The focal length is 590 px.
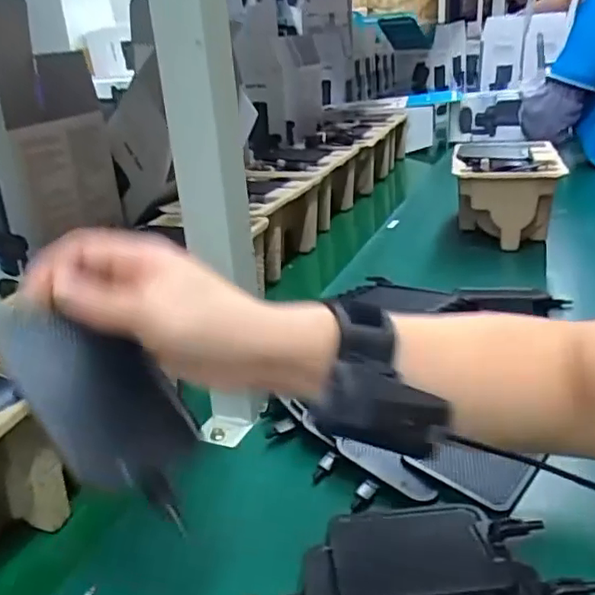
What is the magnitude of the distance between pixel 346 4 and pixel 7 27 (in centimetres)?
170.1

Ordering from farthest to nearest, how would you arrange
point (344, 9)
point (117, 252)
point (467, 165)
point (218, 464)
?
point (344, 9) > point (467, 165) > point (218, 464) > point (117, 252)

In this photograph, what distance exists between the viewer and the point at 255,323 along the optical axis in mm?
290

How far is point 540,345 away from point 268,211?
443 mm

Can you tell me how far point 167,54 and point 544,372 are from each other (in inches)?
12.14

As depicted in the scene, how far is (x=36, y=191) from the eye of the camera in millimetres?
654

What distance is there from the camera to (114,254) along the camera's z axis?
311mm

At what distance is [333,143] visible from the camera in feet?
3.510

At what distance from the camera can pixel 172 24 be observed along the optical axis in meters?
0.379

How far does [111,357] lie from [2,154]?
0.423 meters

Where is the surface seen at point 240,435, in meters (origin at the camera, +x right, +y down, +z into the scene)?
(-0.045, 0.109, 0.467)

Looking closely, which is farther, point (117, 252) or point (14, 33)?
point (14, 33)

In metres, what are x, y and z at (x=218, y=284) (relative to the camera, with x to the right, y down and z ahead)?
(-0.038, -0.006, 0.290)

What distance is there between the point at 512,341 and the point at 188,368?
0.179 metres

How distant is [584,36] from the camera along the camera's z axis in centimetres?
114.6

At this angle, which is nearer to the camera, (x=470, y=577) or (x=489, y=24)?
(x=470, y=577)

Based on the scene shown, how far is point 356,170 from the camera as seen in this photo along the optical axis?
1075mm

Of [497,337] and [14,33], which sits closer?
[497,337]

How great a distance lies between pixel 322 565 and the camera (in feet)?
1.121

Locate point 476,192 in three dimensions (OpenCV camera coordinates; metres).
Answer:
(0.235, -0.138, 0.782)

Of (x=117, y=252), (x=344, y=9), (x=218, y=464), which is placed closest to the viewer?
(x=117, y=252)

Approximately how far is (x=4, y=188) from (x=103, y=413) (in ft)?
1.429

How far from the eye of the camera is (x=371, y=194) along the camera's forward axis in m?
1.184
